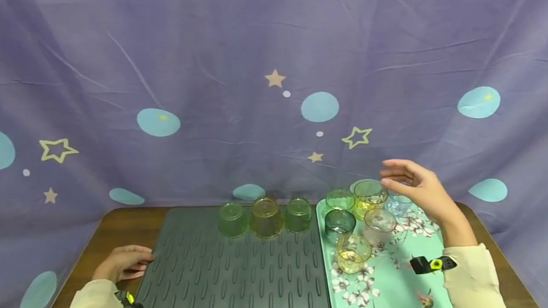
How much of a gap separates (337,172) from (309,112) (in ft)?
0.682

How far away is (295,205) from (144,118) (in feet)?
1.268

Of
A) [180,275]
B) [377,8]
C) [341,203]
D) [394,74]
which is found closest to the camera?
[377,8]

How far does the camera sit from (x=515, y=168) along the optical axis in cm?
60.4

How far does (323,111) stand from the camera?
544 mm

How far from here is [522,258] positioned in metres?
0.627

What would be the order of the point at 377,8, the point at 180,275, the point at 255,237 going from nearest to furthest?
the point at 377,8
the point at 180,275
the point at 255,237

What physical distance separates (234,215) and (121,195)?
11.68 inches

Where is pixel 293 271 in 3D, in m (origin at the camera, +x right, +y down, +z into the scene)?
(0.044, 0.293, 0.628)

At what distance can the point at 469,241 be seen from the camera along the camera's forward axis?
16.22 inches

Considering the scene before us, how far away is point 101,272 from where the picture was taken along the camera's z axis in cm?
52.0

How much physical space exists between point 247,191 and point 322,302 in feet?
1.081

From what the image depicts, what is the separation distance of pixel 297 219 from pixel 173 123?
1.282 feet

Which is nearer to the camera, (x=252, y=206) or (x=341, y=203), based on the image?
(x=252, y=206)

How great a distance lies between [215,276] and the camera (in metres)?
0.621

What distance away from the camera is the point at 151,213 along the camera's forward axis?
29.77 inches

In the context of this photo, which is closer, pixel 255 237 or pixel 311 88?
pixel 311 88

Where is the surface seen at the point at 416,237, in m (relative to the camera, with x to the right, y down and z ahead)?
(0.353, 0.231, 0.681)

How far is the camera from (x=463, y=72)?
0.505 metres

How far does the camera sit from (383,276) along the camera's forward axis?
1.990 feet

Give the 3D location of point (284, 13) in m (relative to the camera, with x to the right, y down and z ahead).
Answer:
(0.016, -0.231, 0.427)

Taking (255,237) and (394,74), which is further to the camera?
(255,237)

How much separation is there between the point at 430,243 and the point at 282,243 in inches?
14.14
